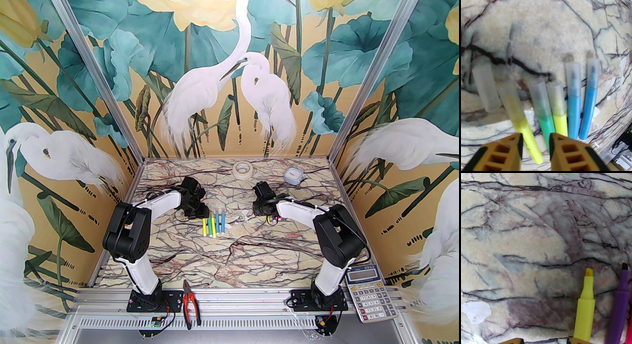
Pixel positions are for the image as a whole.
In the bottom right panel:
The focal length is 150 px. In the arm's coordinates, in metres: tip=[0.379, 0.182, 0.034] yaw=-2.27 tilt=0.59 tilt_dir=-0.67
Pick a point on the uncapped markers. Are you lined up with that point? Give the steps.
Uncapped markers: pixel (623, 304)
Spot straight below the gripper: (550, 318)
Error right in the picture ≈ 0.063 m
Error up in the picture ≈ 0.012 m
Picture right, in the arm's axes = (cos(yaw), sin(yaw)) = (cos(-2.27), sin(-2.27)) = (-0.644, -0.765)
Picture up, in the arm's axes = (-sin(yaw), cos(yaw)) = (0.765, -0.644)
Move = error right × picture right + error up × picture up = 0.063 × (-0.644, -0.765) + 0.012 × (0.765, -0.644) = (-0.031, -0.056) m
New position = tip + move = (0.379, 0.182) + (-0.031, -0.056) = (0.348, 0.126) m
Length of the move = √((-0.031)² + (-0.056)²) = 0.064 m
Lined up (within 0.02 m)? 0.064 ≥ 0.02, so no
